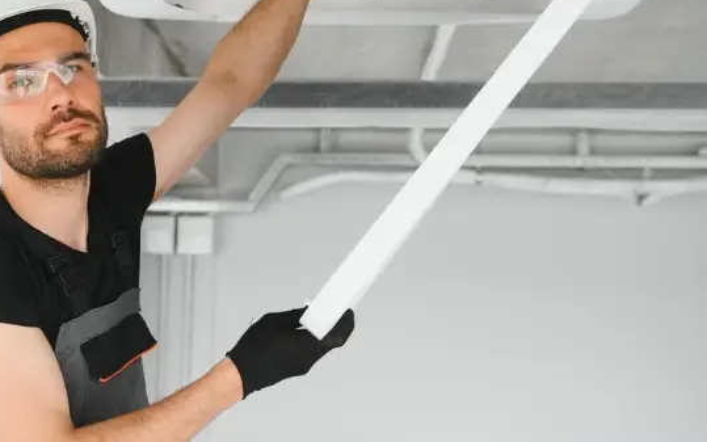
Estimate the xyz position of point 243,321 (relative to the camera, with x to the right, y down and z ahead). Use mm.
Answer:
(-417, 380, 3257)

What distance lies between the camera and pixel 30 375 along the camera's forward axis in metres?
0.94

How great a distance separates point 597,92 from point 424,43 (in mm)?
895

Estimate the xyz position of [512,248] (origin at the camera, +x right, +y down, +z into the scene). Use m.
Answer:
(0.60, 0.10, 3.34)

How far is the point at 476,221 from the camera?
10.9 ft

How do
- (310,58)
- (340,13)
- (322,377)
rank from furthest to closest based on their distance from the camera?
(322,377) → (310,58) → (340,13)

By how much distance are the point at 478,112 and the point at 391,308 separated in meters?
2.44

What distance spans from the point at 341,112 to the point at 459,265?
1.75m

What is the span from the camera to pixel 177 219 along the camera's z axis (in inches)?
119

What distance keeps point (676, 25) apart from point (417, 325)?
1.45 metres

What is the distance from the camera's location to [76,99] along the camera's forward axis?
1.09m

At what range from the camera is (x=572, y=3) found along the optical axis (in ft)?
2.80

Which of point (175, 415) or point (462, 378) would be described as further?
point (462, 378)

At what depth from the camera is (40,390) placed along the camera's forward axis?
0.94 m

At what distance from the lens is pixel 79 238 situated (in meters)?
1.17

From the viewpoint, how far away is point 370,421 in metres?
3.26

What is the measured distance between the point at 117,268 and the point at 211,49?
1.48m

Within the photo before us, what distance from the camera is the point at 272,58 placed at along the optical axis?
4.23 feet

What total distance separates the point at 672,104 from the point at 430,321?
5.86ft

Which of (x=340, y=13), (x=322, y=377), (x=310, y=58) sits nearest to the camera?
(x=340, y=13)

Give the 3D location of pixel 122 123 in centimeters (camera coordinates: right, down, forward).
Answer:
(-47, -20, 173)

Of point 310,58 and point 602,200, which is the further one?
point 602,200

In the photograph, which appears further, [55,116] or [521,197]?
[521,197]
